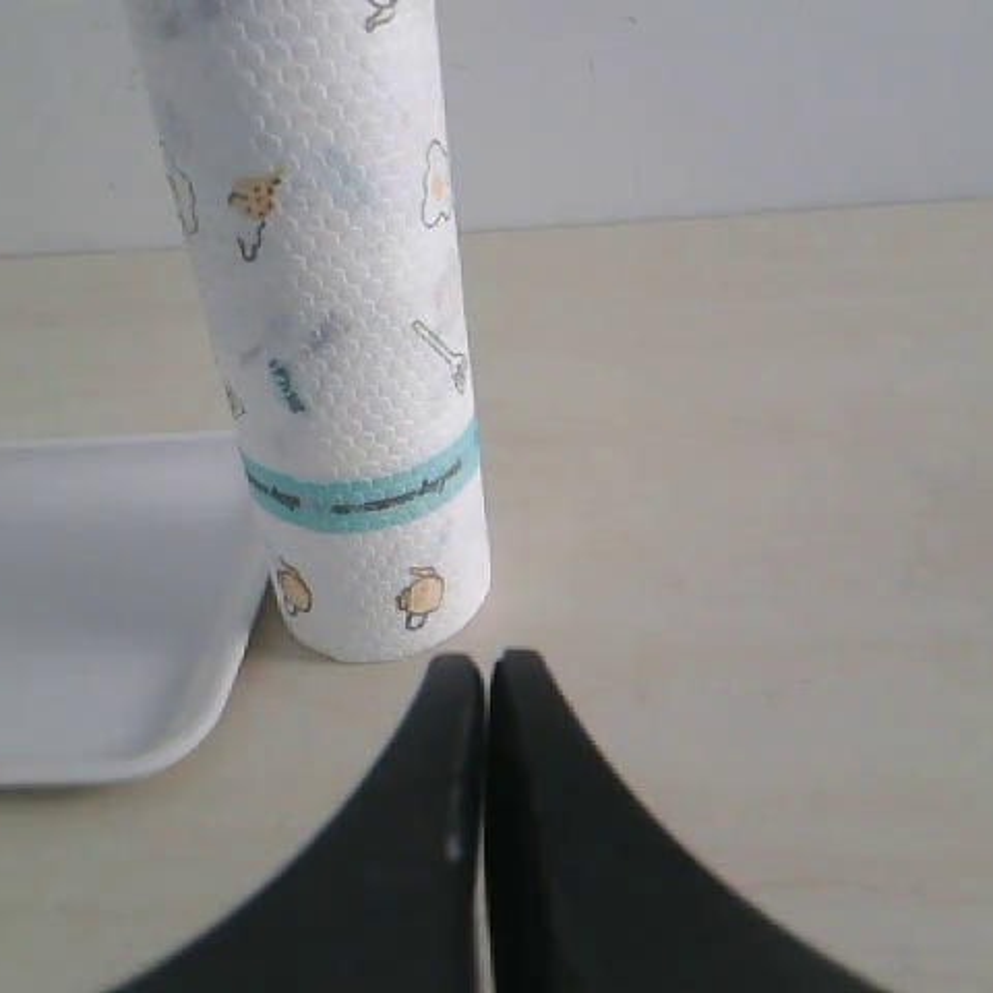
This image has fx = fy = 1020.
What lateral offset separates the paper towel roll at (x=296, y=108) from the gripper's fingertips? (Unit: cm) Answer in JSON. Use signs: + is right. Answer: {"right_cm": -4.7}
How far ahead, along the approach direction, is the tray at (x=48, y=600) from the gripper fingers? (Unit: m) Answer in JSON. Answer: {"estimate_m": 0.261}
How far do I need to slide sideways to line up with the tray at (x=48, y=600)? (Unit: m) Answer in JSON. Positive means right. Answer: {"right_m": -0.173}
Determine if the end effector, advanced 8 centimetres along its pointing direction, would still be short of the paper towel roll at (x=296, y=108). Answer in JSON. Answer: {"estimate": true}
